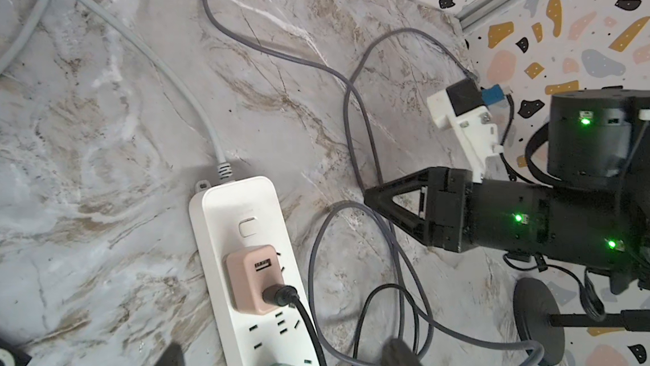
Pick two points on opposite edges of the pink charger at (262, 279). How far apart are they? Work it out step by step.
Real span ≈ 3.8 cm
Edge pixels: (229, 287), (281, 275)
Apparent span = √((281 - 229)² + (287 - 275)²) = 53 px
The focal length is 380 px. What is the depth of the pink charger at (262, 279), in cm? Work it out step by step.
Depth = focal length × real span / apparent span = 380 × 3.8 / 53 = 27.2 cm
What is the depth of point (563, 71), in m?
0.664
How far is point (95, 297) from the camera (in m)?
0.268
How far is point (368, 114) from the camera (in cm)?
50.1
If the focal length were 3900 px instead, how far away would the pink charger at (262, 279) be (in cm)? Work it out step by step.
Depth = focal length × real span / apparent span = 3900 × 3.8 / 53 = 279.6 cm
